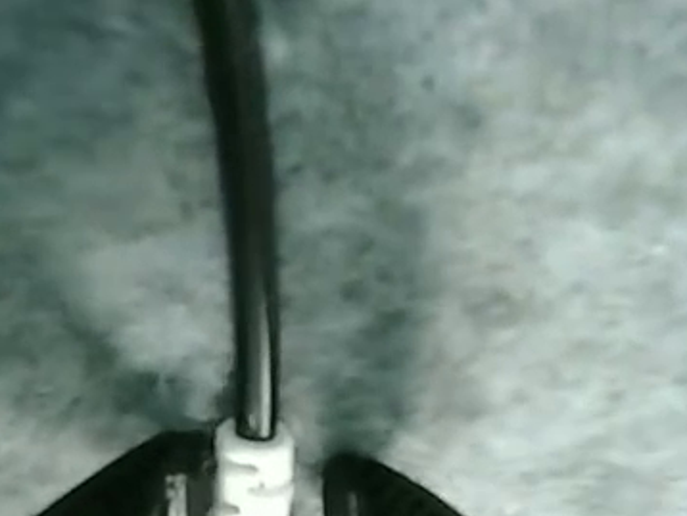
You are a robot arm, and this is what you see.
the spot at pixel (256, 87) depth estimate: 9.4 cm
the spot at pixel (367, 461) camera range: 12.8 cm
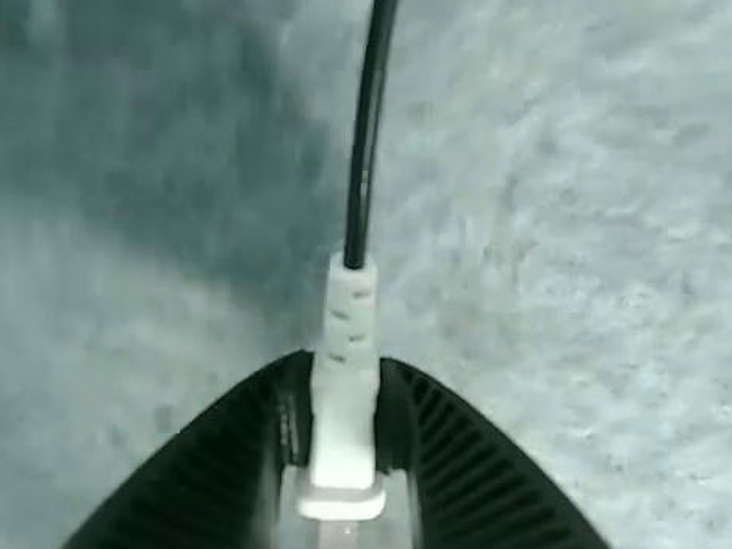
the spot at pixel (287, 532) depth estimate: 16.9 cm
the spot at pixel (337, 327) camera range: 11.5 cm
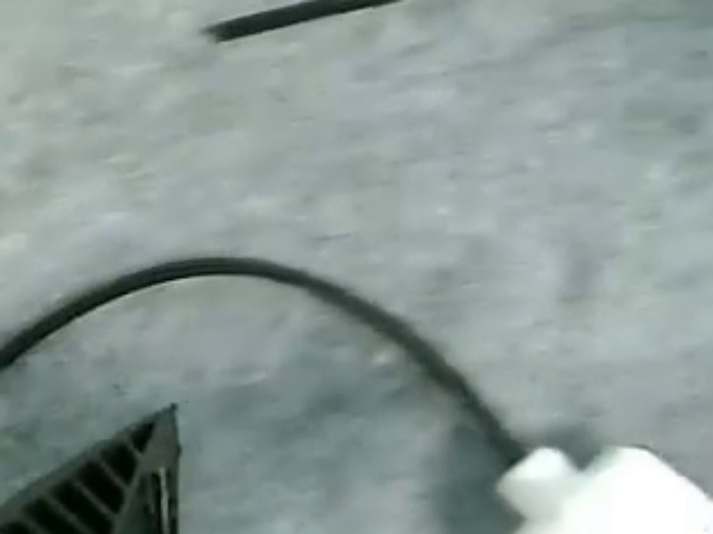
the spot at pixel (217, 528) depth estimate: 18.3 cm
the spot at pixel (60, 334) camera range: 19.4 cm
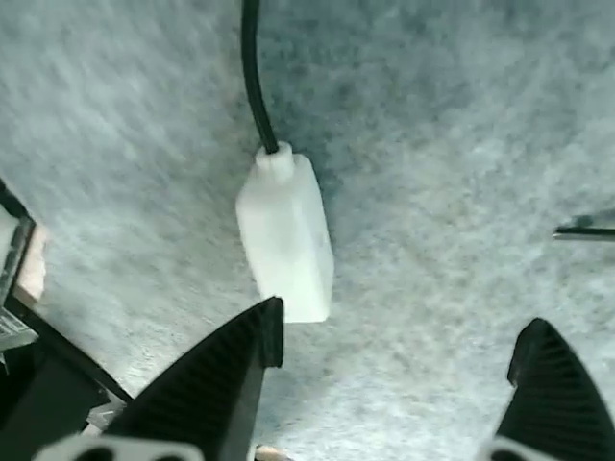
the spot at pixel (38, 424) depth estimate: 20.2 cm
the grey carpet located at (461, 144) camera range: 12.7 cm
